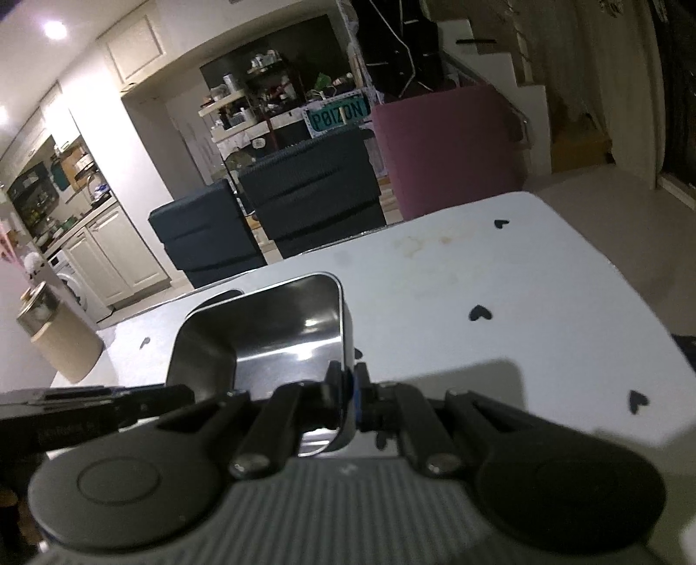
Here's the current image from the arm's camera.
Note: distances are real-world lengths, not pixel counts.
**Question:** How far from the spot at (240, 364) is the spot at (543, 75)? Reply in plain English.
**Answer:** Straight line: 234.7 centimetres.

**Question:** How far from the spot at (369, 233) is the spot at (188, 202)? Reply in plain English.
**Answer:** Straight line: 58.5 centimetres.

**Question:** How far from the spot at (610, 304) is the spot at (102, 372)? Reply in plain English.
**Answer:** Straight line: 80.7 centimetres.

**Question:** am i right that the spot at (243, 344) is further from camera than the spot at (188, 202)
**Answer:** no

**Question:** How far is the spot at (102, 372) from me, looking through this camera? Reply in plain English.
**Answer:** Roughly 48.2 centimetres from the viewpoint.

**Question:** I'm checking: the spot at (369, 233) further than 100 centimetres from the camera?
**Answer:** no

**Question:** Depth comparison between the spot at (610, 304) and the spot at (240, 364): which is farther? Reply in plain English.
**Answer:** The spot at (610, 304) is the more distant one.

